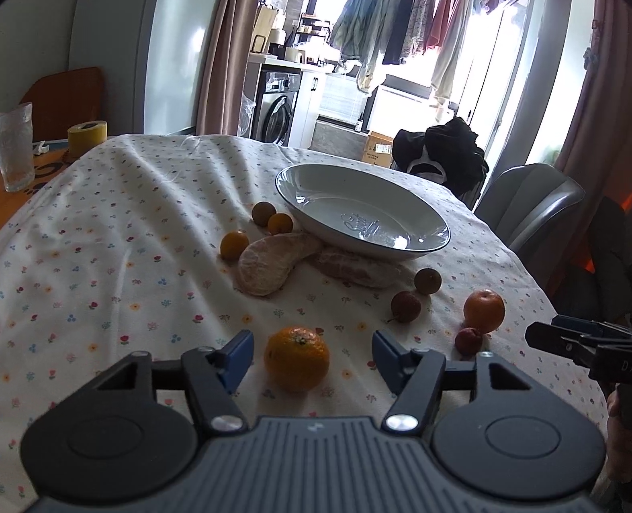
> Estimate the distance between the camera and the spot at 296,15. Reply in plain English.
It's 214.5 cm away.
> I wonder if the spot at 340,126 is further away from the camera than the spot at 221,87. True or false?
true
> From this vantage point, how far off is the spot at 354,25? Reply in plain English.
162.3 cm.
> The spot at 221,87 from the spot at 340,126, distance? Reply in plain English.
Around 184.3 cm, point to point.
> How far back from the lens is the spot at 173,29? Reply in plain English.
I'd say 71.8 cm.
